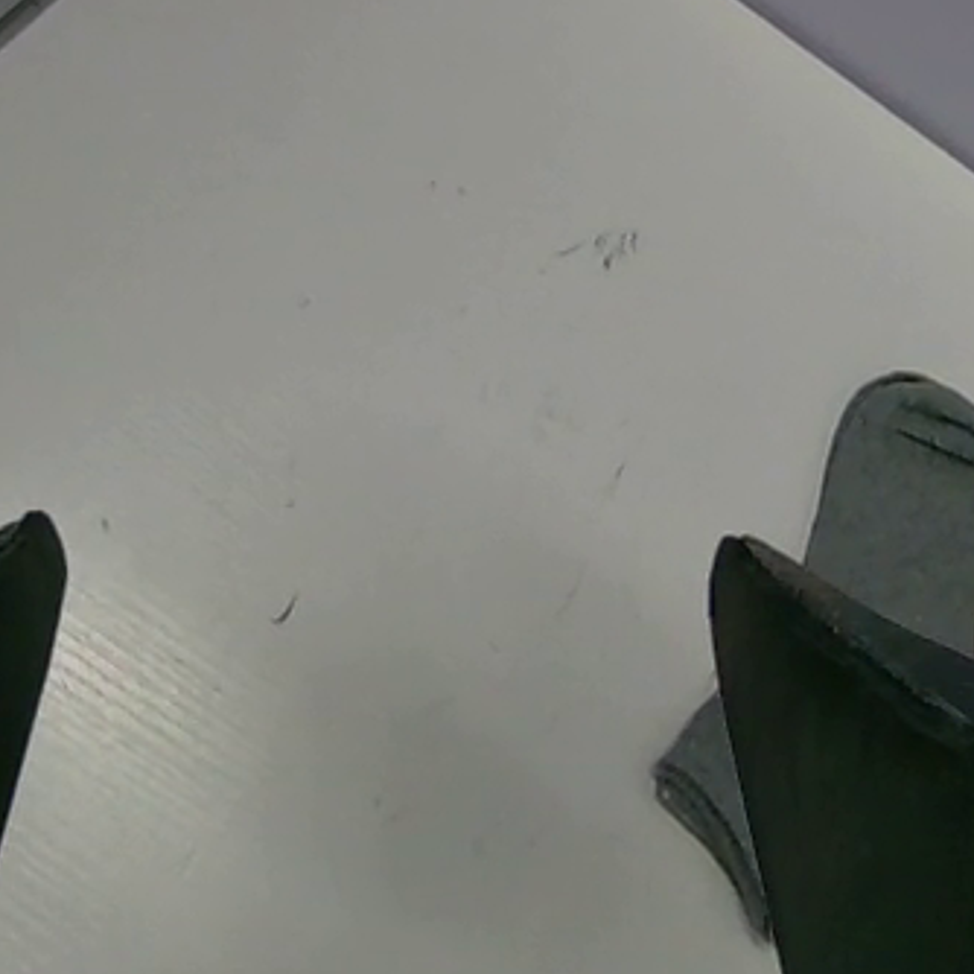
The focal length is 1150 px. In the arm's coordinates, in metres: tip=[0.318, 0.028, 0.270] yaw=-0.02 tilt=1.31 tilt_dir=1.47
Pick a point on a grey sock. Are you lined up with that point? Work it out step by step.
Grey sock: pixel (917, 503)
Going straight down, the gripper lands at: (170, 774)
Gap right in the image ≈ 0.299 m
Gap up in the image ≈ 0.124 m
Image right, in the arm's axes = (cos(yaw), sin(yaw)) = (cos(-0.02), sin(-0.02)) = (1.000, -0.020)
Image up, in the arm's axes = (-sin(yaw), cos(yaw)) = (0.020, 1.000)
Move = gap right · image right + gap up · image up = 0.299 · (1.000, -0.020) + 0.124 · (0.020, 1.000) = (0.301, 0.118) m
Goal = tip + move = (0.318, 0.028) + (0.301, 0.118) = (0.619, 0.146) m
Length of the move = √(0.301² + 0.118²) = 0.323 m
Lined up (within 0.02 m)? 0.323 ≥ 0.02, so no
